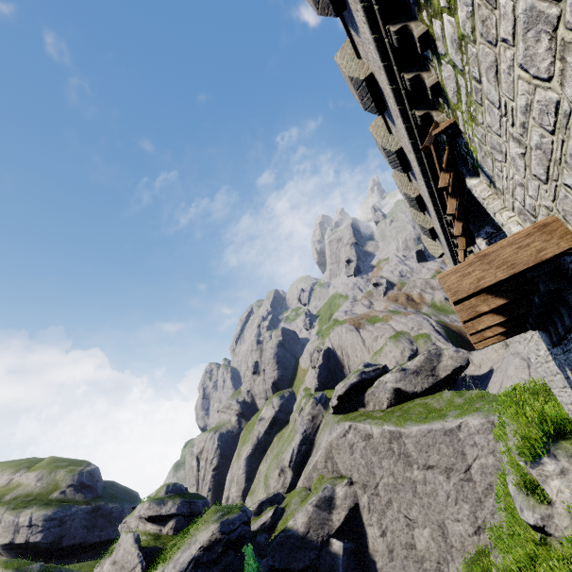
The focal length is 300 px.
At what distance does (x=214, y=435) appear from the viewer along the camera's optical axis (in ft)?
231

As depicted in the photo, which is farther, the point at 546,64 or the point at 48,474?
the point at 48,474

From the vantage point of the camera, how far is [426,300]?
2950 inches

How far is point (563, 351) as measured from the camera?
7.97 metres

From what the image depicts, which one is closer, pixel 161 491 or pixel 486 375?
pixel 161 491

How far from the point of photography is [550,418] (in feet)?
50.9

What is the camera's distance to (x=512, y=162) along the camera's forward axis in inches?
188

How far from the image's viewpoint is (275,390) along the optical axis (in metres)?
78.8

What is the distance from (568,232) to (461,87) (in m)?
2.83

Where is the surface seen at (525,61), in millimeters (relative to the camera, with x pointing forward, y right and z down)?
(3222, 2552, -2388)

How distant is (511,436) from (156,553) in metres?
36.3

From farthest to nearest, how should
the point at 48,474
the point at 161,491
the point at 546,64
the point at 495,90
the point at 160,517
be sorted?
1. the point at 48,474
2. the point at 161,491
3. the point at 160,517
4. the point at 495,90
5. the point at 546,64

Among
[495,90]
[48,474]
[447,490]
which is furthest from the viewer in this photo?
[48,474]

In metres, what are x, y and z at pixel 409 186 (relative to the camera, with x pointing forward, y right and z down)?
(13.01, 5.31, -4.28)

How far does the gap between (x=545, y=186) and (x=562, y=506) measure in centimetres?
1608

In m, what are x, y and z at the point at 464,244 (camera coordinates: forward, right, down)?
(9.56, 5.67, -1.30)

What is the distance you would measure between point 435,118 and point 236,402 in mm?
81108

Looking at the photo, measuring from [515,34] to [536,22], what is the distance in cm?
38

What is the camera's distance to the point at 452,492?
27.0 m

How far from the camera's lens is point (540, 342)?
991 centimetres

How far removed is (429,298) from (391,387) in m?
43.4

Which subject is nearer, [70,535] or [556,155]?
[556,155]

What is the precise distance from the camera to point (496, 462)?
82.1 ft
